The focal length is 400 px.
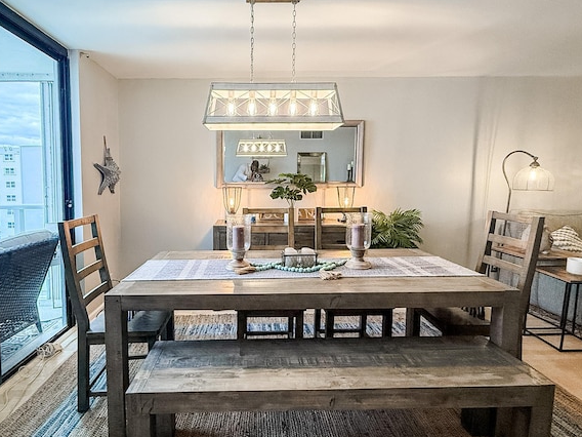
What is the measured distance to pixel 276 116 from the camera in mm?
2123

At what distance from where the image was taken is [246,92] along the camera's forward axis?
218 centimetres

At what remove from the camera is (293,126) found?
7.21 ft

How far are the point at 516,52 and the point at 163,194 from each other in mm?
3523

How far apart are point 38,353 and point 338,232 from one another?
257cm

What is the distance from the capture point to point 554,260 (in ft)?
11.3

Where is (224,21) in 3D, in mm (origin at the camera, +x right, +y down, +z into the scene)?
(-436, -1296, 2634)

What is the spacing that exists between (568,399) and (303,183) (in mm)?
1885

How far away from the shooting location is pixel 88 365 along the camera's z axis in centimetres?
199

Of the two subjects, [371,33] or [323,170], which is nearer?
[371,33]

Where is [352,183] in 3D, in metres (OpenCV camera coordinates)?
(0.65, -0.37, 4.24)

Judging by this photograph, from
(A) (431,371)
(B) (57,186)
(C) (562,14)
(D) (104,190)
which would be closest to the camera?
(A) (431,371)

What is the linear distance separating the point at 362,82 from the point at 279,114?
225 cm

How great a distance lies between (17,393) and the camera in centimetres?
218

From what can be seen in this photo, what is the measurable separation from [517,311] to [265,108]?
5.29 ft

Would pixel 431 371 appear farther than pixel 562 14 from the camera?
No

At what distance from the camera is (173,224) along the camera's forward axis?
4260 millimetres

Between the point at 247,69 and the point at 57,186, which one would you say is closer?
the point at 57,186

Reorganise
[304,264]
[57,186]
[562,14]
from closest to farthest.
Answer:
[304,264] < [562,14] < [57,186]

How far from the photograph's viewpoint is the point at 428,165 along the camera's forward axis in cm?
430

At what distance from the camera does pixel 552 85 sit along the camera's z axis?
4.22 metres

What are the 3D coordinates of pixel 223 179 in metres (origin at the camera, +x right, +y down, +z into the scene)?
(-0.71, -0.41, 4.19)

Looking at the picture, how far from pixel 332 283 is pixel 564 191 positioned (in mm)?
3754
